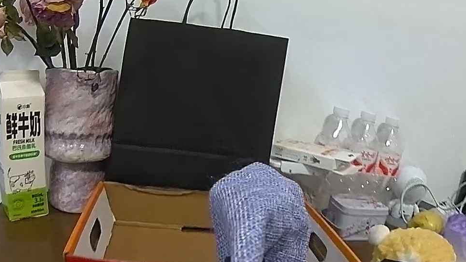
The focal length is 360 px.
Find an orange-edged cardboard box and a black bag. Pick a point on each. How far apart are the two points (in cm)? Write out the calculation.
Orange-edged cardboard box: pixel (146, 240), depth ≈ 52.1 cm
Black bag: pixel (197, 94), depth ≈ 54.0 cm
Difference in the image plane ≈ 23.4 cm
Depth difference = 54.0 - 52.1 = 1.9 cm
Total distance = sqrt(difference in the image plane^2 + depth difference^2) = sqrt(23.4^2 + 1.9^2) = 23.5 cm
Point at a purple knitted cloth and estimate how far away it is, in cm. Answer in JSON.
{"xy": [259, 216], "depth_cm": 12.1}
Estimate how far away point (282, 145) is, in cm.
60.8
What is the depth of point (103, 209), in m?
0.495
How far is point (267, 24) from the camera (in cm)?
62.9
